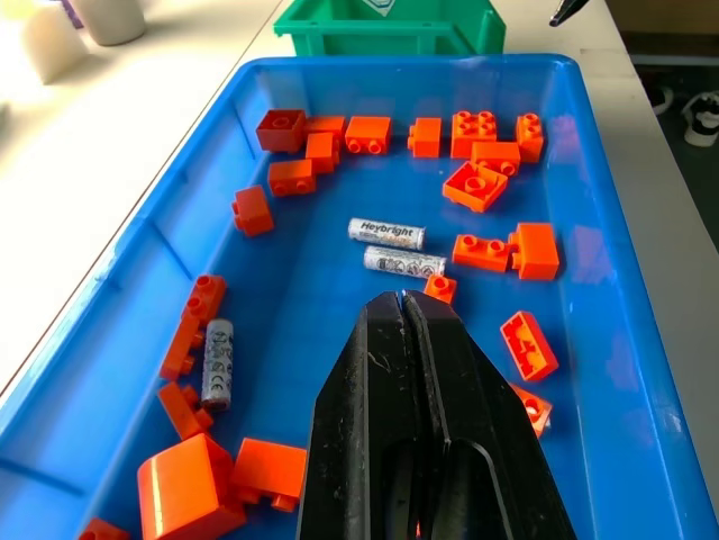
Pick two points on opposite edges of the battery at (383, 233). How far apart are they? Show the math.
Actual span: about 4.5 cm
Edge pixels: (348, 228), (423, 239)
Span in pixels = sqrt((423 - 348)^2 + (239 - 228)^2) = 76 px
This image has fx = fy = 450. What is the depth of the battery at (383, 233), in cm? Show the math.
Depth = focal length * actual span / span in pixels = 450 * 4.5 / 76 = 26.6 cm
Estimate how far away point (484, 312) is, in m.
0.228
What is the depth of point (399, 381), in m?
0.065
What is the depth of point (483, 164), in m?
0.287
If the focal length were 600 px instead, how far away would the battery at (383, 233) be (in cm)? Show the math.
Depth = focal length * actual span / span in pixels = 600 * 4.5 / 76 = 35.5 cm
